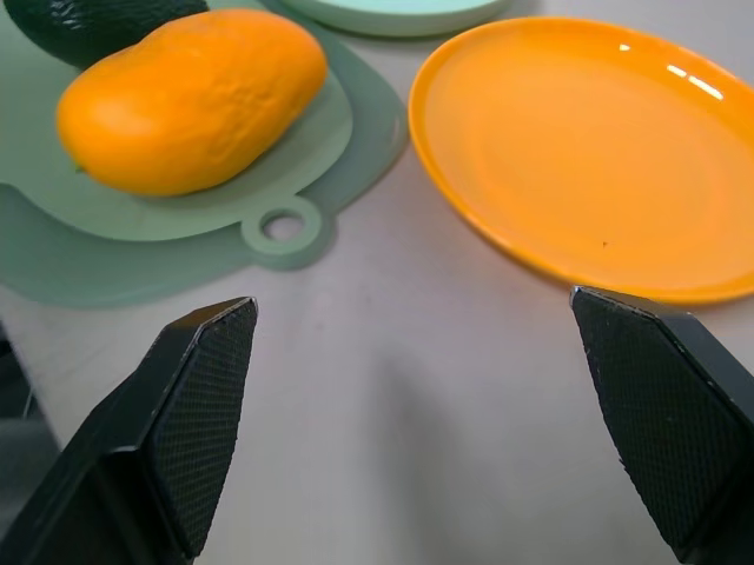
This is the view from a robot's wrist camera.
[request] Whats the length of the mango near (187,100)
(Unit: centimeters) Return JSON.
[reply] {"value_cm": 10.6}
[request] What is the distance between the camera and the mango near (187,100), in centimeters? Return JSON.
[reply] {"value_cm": 15.7}
